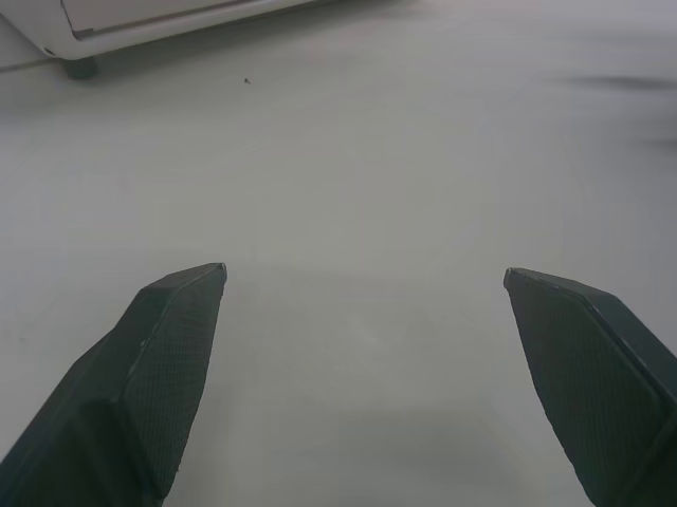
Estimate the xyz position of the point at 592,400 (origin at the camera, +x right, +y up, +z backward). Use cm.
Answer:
(4.2, -2.4, -6.8)

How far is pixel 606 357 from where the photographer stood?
66 millimetres

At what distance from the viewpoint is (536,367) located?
0.281ft

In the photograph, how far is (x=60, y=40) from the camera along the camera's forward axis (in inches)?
7.94

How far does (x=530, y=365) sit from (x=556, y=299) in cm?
1.9

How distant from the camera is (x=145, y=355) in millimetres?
63

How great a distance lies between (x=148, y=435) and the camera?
63mm

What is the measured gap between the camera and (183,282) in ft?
0.26

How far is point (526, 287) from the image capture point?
9.0 centimetres

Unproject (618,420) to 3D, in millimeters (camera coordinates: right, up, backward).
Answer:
(43, -26, -63)

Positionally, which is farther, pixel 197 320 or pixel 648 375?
pixel 197 320

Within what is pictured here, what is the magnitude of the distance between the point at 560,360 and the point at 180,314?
0.07 m

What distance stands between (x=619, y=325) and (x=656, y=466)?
0.02 meters

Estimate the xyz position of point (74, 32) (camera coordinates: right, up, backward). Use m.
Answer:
(-0.130, 0.110, -0.203)

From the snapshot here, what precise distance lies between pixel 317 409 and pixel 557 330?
59 millimetres

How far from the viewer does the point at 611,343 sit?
66 mm

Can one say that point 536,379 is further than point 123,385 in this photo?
Yes

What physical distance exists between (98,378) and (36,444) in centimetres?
1.0

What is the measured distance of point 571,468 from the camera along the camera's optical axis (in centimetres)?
8.0

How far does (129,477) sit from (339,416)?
5.2cm
